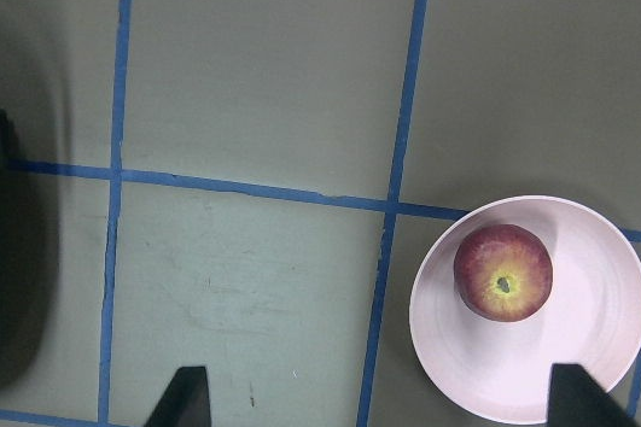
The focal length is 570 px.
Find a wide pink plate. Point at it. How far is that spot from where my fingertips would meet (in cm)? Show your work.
Where the fingertips would meet: at (377, 378), depth ≈ 15.9 cm
Wide pink plate: at (489, 367), depth ≈ 50.2 cm
Forward = object depth - fingertip depth = 50.2 - 15.9 = 34.3 cm
Right of the fingertips ≈ 12.4 cm
Down from the fingertips ≈ 7.3 cm
Distance = √(forward² + right² + down²) = √(34.3² + 12.4² + 7.3²) = 37.2 cm
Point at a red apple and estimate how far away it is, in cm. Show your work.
Position in the image: (502, 267)
Edge pixels: (454, 273), (552, 273)
Apparent size = 552 - 454 = 98 px
True size ≈ 7.2 cm
Depth = focal length · true size / apparent size = 570 · 7.2 / 98 = 41.9 cm
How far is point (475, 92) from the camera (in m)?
0.468
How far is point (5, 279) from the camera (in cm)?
50.7
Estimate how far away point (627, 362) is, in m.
0.474
